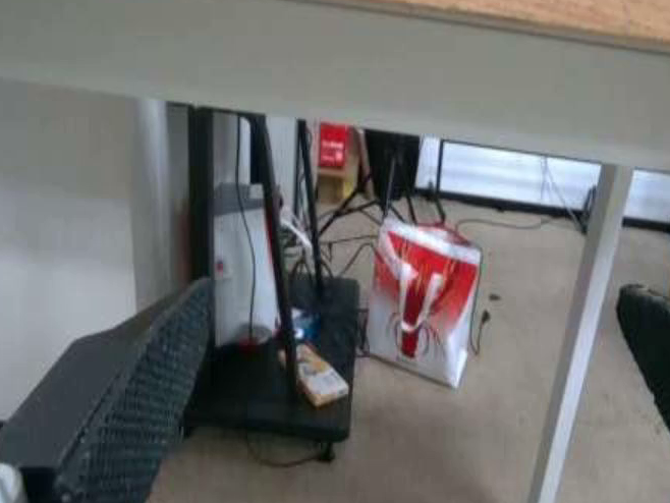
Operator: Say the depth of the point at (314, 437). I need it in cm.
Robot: 107.4 cm
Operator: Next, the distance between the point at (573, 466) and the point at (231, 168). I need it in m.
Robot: 1.003 m
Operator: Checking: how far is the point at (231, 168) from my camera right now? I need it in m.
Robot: 1.270 m
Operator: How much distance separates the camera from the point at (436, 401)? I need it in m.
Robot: 1.311 m
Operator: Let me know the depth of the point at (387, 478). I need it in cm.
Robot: 107.4 cm
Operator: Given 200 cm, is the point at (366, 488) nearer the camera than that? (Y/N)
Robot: Y
